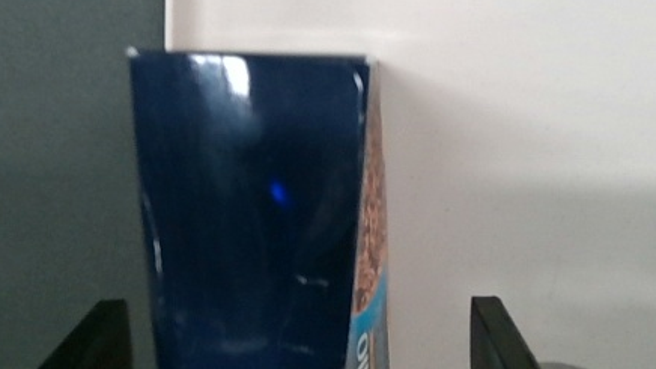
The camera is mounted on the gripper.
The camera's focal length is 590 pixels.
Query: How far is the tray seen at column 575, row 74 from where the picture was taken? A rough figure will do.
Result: 19 cm
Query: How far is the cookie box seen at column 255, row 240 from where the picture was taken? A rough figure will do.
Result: 14 cm
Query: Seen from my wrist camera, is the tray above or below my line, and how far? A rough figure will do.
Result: up: 6 cm
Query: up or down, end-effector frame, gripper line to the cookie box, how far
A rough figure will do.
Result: up: 3 cm
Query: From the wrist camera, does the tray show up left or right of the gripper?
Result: right
